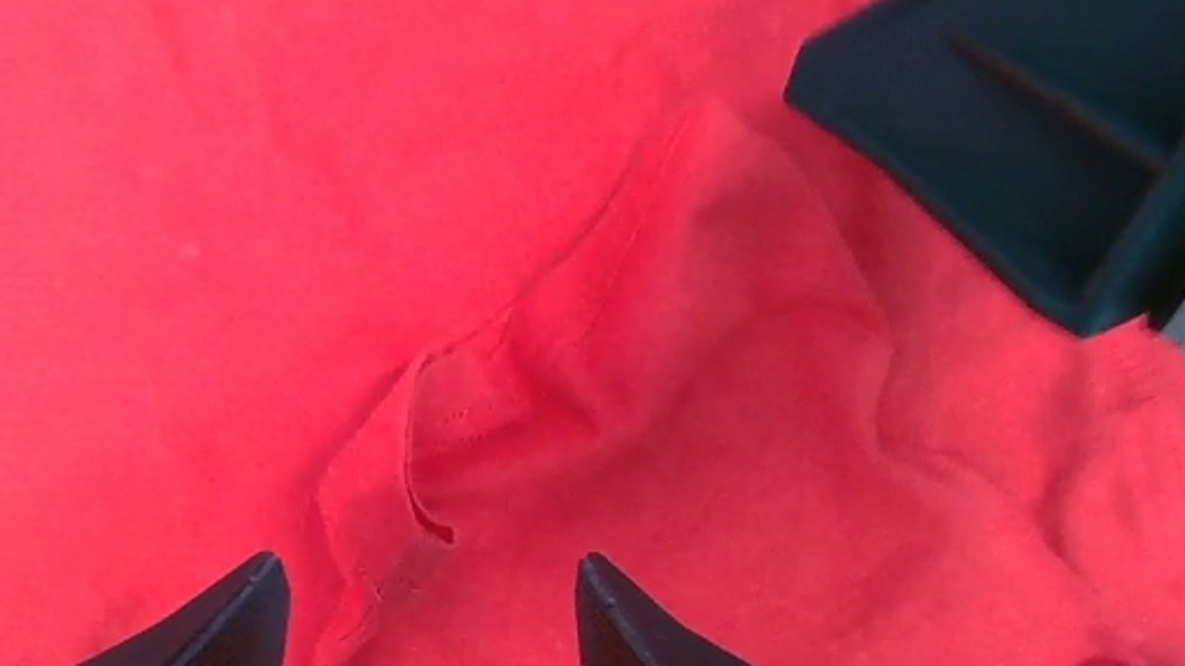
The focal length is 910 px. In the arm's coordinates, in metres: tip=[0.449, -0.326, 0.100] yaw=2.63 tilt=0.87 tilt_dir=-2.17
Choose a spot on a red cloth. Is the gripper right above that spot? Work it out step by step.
Red cloth: pixel (382, 236)
Going straight down, the gripper lands at: (408, 532)
Error right in the picture ≈ -0.006 m
Error up in the picture ≈ 0.071 m
Picture right, in the arm's axes = (cos(yaw), sin(yaw)) = (cos(2.63), sin(2.63)) = (-0.872, 0.490)
Picture up, in the arm's axes = (-sin(yaw), cos(yaw)) = (-0.490, -0.872)
Move = error right × picture right + error up × picture up = -0.006 × (-0.872, 0.490) + 0.071 × (-0.490, -0.872) = (-0.030, -0.065) m
Target = tip + move = (0.449, -0.326) + (-0.030, -0.065) = (0.419, -0.391) m
Distance to move = √((-0.030)² + (-0.065)²) = 0.072 m
Lined up (within 0.02 m)? 0.072 ≥ 0.02, so no
